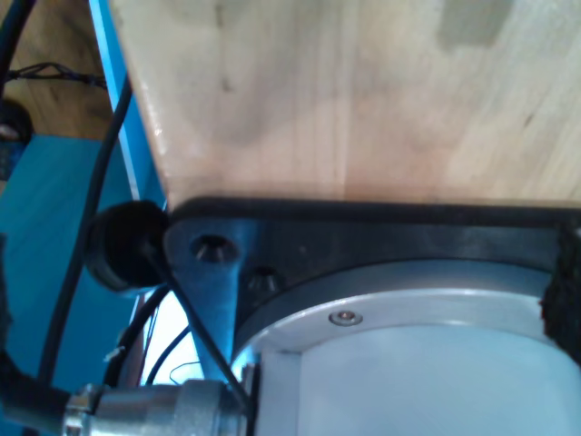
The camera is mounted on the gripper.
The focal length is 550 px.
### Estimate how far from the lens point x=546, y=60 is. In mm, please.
About 100 mm

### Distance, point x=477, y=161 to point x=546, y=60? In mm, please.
About 26 mm

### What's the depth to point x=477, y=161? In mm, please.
About 119 mm

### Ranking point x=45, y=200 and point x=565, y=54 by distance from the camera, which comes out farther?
Point x=45, y=200

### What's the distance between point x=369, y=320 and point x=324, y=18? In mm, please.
About 76 mm

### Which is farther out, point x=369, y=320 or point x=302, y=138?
Point x=369, y=320

